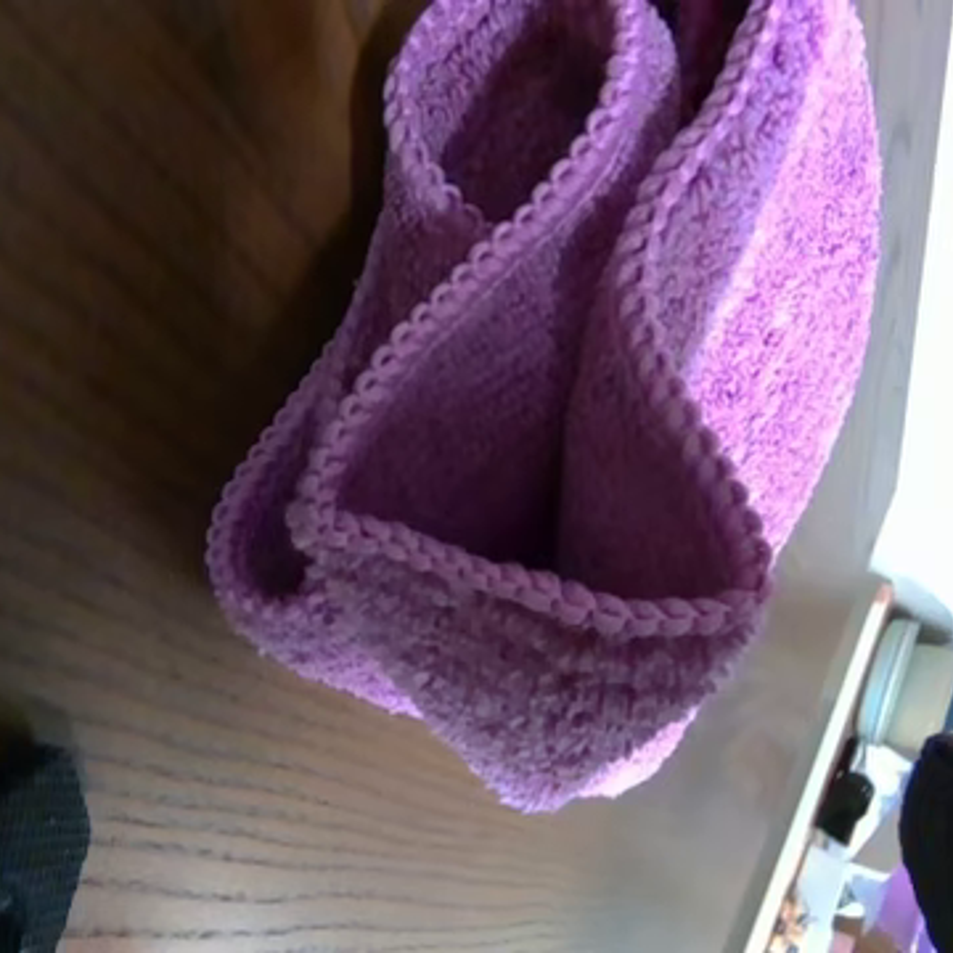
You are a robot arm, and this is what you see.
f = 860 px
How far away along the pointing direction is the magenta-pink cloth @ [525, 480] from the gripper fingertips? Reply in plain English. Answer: 0.017 m or so.
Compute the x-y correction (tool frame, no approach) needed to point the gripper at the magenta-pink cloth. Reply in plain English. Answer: Adjust 0.007 m right and 0.029 m up.
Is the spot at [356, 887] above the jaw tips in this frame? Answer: No.
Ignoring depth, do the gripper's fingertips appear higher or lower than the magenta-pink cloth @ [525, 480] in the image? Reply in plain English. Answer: The gripper's fingertips are lower in the image.
